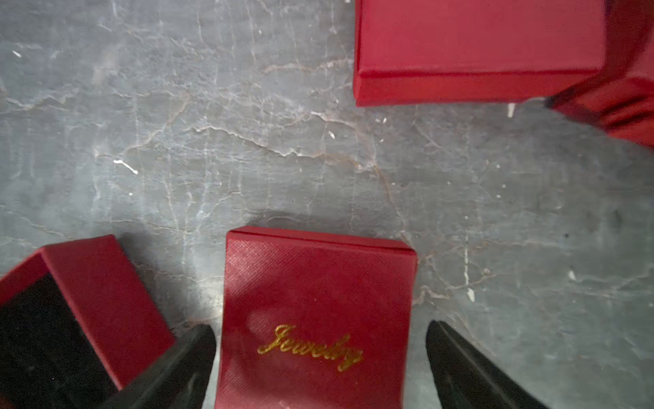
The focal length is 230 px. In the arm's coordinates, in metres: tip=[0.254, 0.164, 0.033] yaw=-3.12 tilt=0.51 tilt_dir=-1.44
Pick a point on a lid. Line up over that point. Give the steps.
Lid: pixel (319, 276)
Spot straight below the gripper: (322, 330)
Gap right in the image ≈ -0.002 m
Gap up in the image ≈ 0.022 m
Image right, in the arm's axes = (cos(yaw), sin(yaw)) = (cos(-3.12), sin(-3.12)) = (-1.000, -0.022)
Image up, in the arm's axes = (-sin(yaw), cos(yaw)) = (0.022, -1.000)
Move = gap right × image right + gap up × image up = -0.002 × (-1.000, -0.022) + 0.022 × (0.022, -1.000) = (0.002, -0.022) m
Goal = tip + move = (0.254, 0.164) + (0.002, -0.022) = (0.256, 0.142) m
Distance to move = √(0.002² + (-0.022)²) = 0.022 m
Already lined up (within 0.02 m)? 0.022 ≥ 0.02, so no
